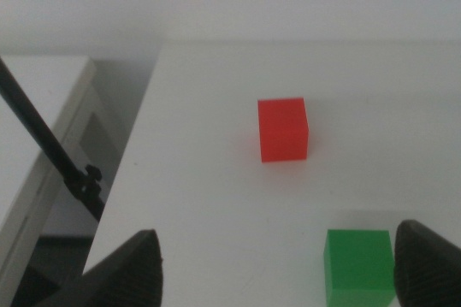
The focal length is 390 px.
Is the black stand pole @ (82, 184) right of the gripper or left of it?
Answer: left
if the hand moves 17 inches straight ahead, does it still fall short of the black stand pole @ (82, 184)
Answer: no
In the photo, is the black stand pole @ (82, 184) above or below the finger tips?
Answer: above
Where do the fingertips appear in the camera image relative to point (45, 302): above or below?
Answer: above
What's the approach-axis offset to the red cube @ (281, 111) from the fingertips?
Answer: 0.305 meters
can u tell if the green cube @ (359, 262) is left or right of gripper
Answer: right
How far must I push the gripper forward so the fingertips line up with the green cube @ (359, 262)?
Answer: 0.159 meters
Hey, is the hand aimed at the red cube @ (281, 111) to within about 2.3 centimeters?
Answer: no
